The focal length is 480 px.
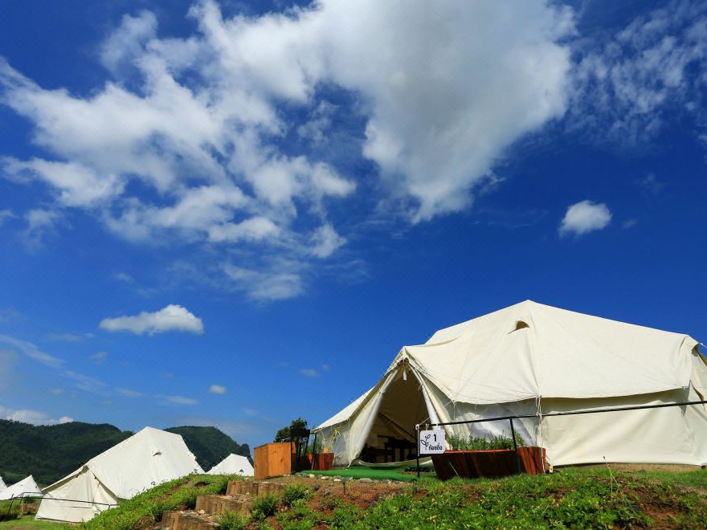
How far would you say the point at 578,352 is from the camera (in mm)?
12810

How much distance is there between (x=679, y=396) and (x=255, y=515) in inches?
397

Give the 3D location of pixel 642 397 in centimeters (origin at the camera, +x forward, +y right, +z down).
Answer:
(1139, 686, 317)

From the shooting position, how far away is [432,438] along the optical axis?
9.76 meters

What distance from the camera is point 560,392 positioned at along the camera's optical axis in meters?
11.1

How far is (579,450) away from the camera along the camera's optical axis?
10.9 meters

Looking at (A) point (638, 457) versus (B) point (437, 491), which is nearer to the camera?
(B) point (437, 491)

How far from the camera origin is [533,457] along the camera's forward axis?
8023 mm

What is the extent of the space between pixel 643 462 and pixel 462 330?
24.4ft

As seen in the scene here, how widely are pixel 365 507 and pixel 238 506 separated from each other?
301 centimetres

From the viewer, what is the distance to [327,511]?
800 cm

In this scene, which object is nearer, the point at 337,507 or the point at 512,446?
the point at 337,507

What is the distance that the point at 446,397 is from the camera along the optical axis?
12.9 meters

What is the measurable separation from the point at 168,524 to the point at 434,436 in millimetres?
6341

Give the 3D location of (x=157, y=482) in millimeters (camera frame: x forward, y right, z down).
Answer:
(25946, -10438, 11602)

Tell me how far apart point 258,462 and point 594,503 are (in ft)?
33.2

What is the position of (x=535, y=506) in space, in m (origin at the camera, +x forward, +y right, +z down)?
(5.83, 2.21, 2.94)

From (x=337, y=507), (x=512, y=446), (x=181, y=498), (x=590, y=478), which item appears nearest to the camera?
(x=590, y=478)

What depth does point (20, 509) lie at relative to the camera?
93.4 ft

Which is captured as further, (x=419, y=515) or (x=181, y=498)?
(x=181, y=498)

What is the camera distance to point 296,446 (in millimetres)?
14883

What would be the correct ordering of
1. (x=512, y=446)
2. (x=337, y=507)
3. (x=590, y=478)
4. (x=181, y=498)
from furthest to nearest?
(x=181, y=498) > (x=512, y=446) > (x=337, y=507) > (x=590, y=478)

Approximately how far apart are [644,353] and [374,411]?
7.74 m
